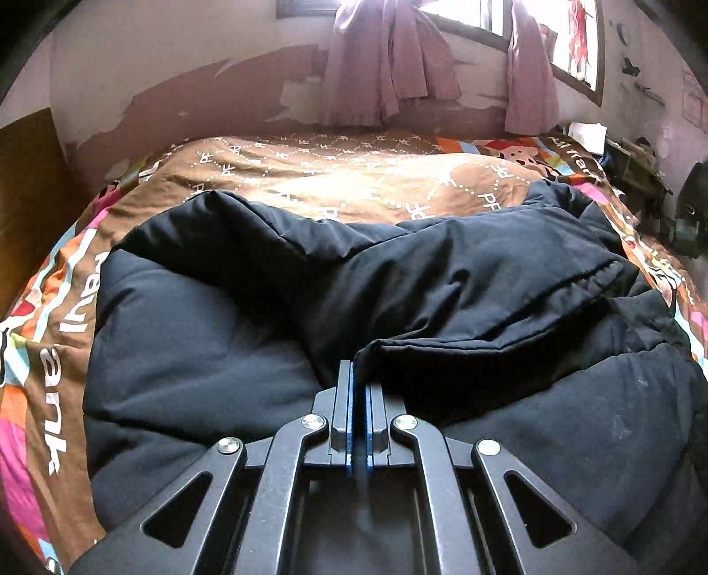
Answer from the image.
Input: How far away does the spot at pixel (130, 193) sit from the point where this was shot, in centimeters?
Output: 39.2cm
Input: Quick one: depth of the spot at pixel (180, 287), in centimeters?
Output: 15.4cm
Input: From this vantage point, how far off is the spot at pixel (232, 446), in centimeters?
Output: 6.5cm
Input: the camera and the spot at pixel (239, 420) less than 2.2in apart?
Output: no
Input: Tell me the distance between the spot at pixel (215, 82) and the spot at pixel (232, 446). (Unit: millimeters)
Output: 945mm
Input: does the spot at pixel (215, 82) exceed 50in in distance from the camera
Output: no
